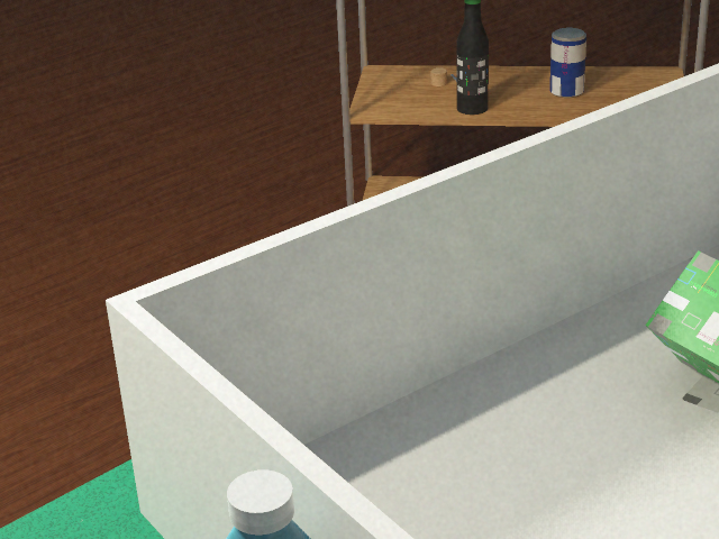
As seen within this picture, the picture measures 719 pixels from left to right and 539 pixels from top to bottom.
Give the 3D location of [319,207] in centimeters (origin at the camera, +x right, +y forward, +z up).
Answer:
(-8.5, 280.4, 13.2)

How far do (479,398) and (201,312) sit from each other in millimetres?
248

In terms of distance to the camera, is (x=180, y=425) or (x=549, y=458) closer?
(x=180, y=425)

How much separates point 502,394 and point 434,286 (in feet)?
0.325

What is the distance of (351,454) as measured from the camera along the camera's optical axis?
932 millimetres

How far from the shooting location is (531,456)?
0.923m

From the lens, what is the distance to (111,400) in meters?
2.234

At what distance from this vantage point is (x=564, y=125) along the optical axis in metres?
0.994

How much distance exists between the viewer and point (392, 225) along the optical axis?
2.988 ft

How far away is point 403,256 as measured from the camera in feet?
3.050

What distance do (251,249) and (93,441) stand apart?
1.367m

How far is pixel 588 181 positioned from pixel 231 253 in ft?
1.033

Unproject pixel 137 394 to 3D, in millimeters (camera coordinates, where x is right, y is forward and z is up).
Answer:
(-138, 816, -78)

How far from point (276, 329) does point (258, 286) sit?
39mm

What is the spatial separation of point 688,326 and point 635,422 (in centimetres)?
7.8

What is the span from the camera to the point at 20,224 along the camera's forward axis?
9.174 ft

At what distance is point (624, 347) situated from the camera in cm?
103.3

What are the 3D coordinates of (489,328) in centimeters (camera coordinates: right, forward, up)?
(10.0, 101.8, -4.5)

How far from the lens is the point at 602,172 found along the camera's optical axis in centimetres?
102.7
